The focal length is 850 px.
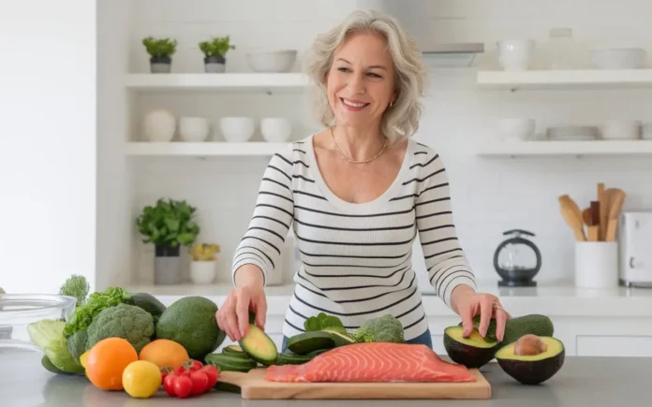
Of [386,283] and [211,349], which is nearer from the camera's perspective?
[211,349]

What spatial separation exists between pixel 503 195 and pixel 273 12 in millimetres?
1419

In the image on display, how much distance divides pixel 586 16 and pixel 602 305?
1429 millimetres

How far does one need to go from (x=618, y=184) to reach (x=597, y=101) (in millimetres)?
408

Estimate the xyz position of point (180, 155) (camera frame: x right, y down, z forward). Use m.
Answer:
(-0.67, -0.22, 3.93)

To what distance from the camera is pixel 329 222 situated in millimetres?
2166

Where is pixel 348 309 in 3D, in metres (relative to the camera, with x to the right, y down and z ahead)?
(0.06, 0.28, 2.26)

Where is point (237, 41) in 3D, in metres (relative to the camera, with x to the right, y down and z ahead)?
(-0.43, -0.79, 4.13)

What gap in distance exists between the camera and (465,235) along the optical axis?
13.3ft

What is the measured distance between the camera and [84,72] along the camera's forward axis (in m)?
3.53

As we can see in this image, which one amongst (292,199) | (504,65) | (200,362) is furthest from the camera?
(504,65)

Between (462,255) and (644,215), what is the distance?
191cm

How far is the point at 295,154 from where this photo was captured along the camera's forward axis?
7.27ft

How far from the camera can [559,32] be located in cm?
390

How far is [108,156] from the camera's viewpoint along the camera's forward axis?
146 inches

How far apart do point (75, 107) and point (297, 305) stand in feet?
5.55

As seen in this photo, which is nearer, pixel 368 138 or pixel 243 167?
pixel 368 138

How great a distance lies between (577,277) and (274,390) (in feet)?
8.71

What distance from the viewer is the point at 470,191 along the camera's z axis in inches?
160

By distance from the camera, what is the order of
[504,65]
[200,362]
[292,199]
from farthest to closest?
[504,65] → [292,199] → [200,362]

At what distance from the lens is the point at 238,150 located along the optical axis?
12.6 feet

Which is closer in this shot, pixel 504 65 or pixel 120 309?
pixel 120 309

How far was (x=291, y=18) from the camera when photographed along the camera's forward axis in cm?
412
